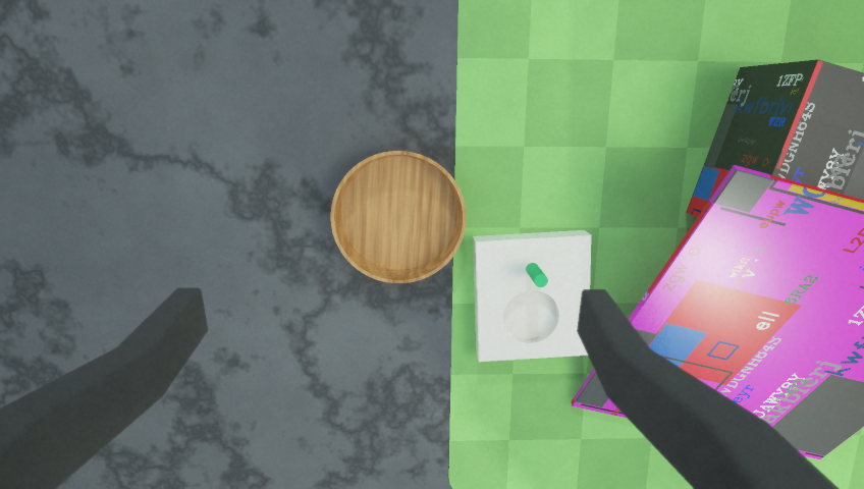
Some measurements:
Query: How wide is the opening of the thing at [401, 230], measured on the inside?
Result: 2.7 inches
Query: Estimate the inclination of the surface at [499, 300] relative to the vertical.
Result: 90 deg
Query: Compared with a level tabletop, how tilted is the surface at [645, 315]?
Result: 25 deg
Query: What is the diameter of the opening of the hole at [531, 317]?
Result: 1.3 inches
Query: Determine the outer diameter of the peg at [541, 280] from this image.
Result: 0.3 inches
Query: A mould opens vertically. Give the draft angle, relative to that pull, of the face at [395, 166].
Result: 90 deg
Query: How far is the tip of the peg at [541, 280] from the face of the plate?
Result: 0.9 inches
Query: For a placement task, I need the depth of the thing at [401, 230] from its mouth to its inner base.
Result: 0.5 inches
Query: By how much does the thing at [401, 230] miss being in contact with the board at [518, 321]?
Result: 0.3 inches
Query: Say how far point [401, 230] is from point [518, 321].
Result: 3.5 inches
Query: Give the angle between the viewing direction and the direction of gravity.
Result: 15 deg
